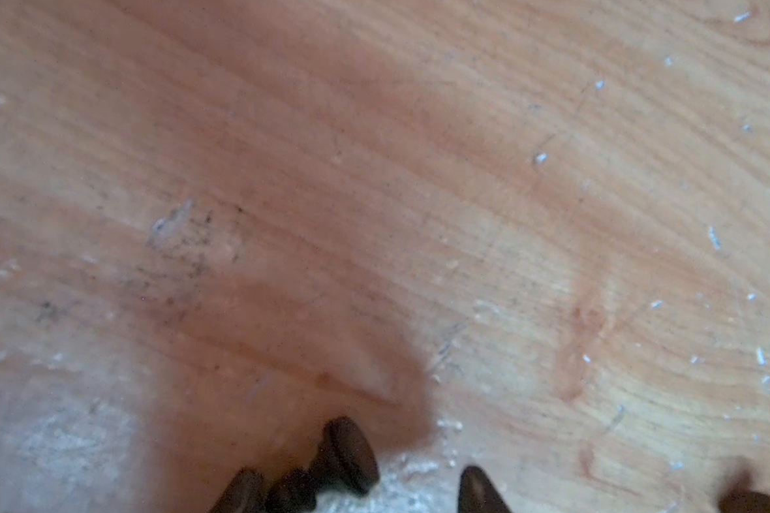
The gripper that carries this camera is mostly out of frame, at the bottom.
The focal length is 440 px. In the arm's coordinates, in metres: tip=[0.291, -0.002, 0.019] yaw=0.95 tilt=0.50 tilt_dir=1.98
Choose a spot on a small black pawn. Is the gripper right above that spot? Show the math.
Small black pawn: at (347, 455)
Spot straight below the gripper: (358, 488)
Error right in the image ≈ -0.002 m
Error up in the image ≈ 0.008 m
Image right, in the arm's axes = (cos(yaw), sin(yaw)) = (cos(0.95), sin(0.95)) = (0.582, 0.813)
Image up, in the arm's axes = (-sin(yaw), cos(yaw)) = (-0.813, 0.582)
Move = error right × image right + error up × image up = -0.002 × (0.582, 0.813) + 0.008 × (-0.813, 0.582) = (-0.008, 0.003) m
Goal = tip + move = (0.291, -0.002) + (-0.008, 0.003) = (0.283, 0.001) m
Length of the move = √((-0.008)² + 0.003²) = 0.009 m
Lined up (within 0.02 m)? 0.009 < 0.02, so yes
